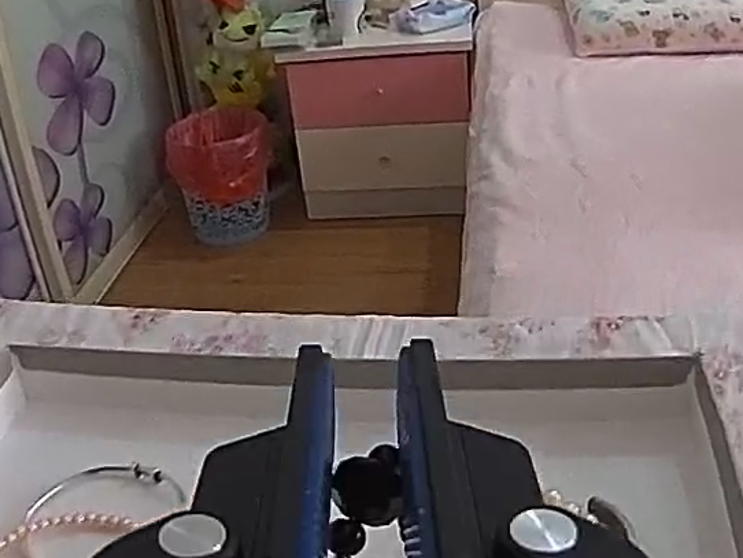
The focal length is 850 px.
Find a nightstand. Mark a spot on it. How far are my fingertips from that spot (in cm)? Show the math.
Where the fingertips would meet: at (372, 390), depth ≈ 12.9 cm
Nightstand: at (379, 111), depth ≈ 202.5 cm
Forward = object depth - fingertip depth = 202.5 - 12.9 = 189.6 cm
Right of the fingertips ≈ 3.2 cm
Down from the fingertips ≈ -14.5 cm
Straight-line distance = sqrt(forward^2 + right^2 + down^2) = sqrt(189.6^2 + 3.2^2 + (-14.5)^2) = 190.2 cm
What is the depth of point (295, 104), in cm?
205.4
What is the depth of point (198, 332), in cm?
45.3
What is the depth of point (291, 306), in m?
1.821
